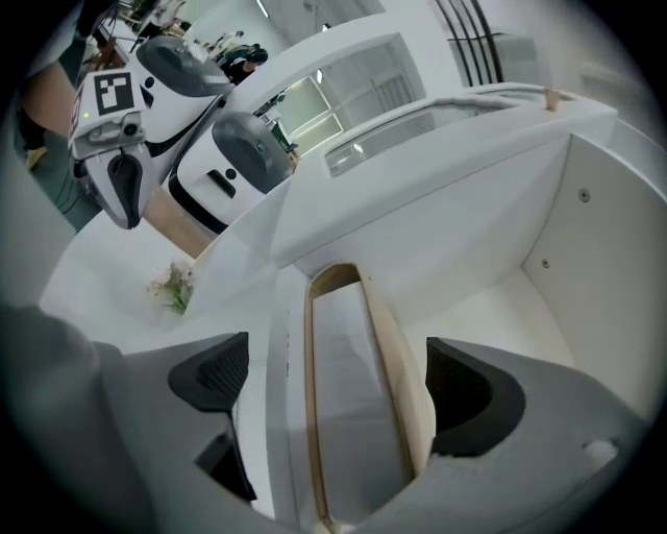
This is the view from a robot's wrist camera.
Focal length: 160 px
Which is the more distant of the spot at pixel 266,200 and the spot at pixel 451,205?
The spot at pixel 266,200.
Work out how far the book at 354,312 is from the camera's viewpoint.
About 3.3 inches.
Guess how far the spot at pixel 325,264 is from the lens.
About 4.6 inches.
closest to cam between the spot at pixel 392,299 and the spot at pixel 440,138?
The spot at pixel 440,138.
